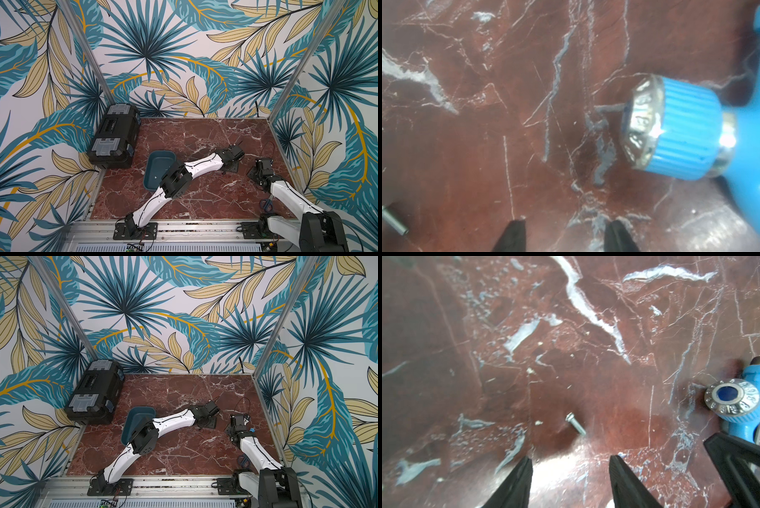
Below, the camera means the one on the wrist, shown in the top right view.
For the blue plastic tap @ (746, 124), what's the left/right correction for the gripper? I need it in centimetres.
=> 6.9 right
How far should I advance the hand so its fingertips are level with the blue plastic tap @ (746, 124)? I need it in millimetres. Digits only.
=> 16
